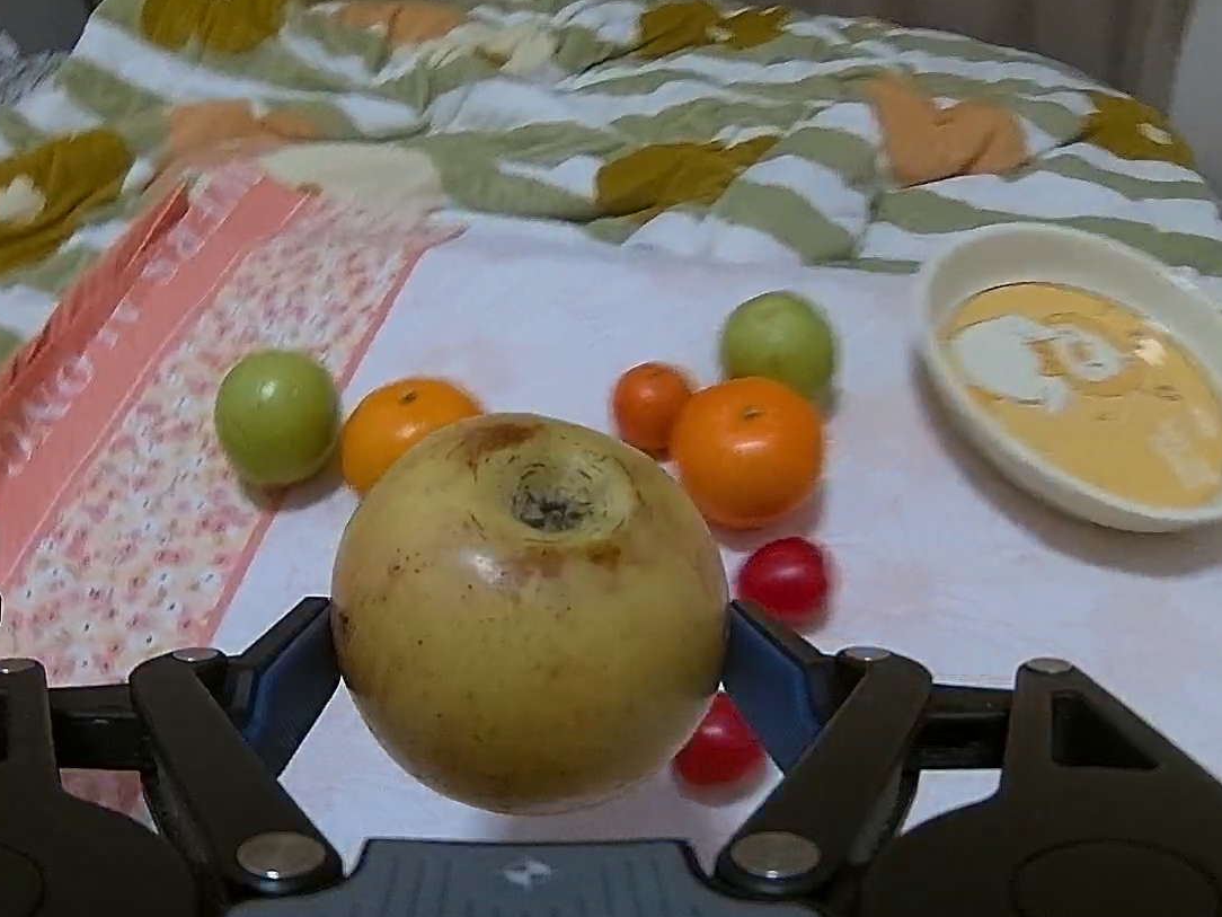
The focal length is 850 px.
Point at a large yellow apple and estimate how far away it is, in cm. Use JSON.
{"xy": [528, 585], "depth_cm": 10.9}
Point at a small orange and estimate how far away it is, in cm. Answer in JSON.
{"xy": [747, 443], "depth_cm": 29.0}
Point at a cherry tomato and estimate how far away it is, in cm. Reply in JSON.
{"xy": [785, 575], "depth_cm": 27.0}
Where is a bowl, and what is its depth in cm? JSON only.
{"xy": [1091, 372], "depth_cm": 34.4}
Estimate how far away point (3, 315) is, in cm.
81.1
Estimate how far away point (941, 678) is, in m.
0.257
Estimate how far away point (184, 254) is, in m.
0.490
